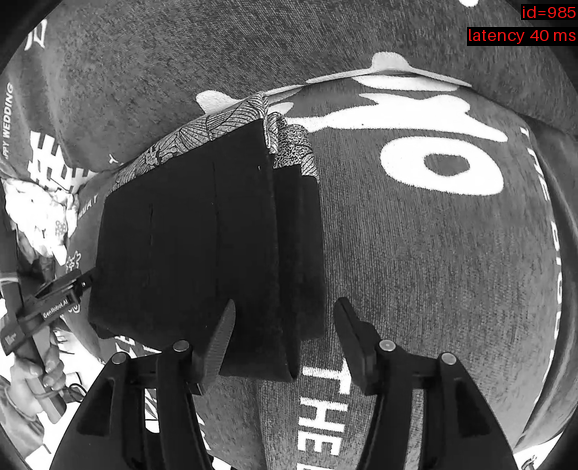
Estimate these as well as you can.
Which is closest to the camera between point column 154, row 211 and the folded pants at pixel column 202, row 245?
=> The folded pants at pixel column 202, row 245.
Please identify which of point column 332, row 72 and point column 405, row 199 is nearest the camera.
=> Point column 405, row 199.
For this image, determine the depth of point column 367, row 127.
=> 16.6cm.
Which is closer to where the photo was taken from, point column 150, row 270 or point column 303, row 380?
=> Point column 303, row 380.
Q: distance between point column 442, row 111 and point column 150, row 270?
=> 30.4cm.
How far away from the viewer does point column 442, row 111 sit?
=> 13.8cm.
